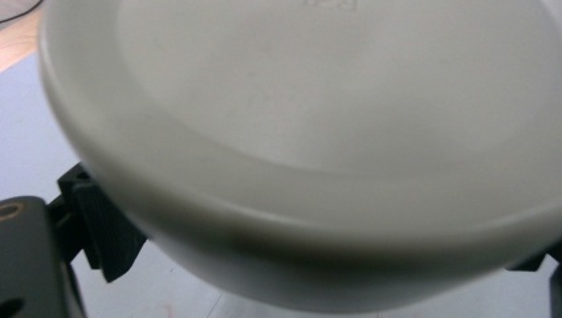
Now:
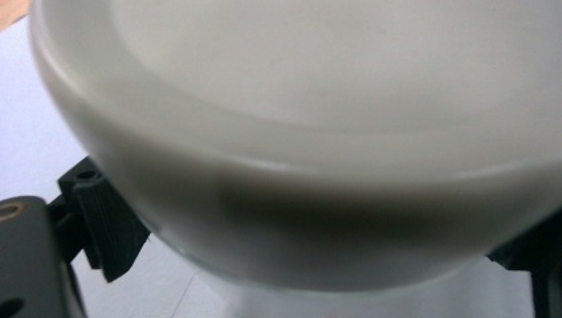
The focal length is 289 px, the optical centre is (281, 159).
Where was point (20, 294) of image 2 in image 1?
on the gripper
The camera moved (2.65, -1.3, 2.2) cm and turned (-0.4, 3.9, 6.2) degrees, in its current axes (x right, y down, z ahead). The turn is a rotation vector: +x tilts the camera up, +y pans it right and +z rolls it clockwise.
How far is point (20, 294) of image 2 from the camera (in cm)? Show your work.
Match in image 1: it moves with the camera, so can't triangulate
Depth by eye ≈ 4.8 cm
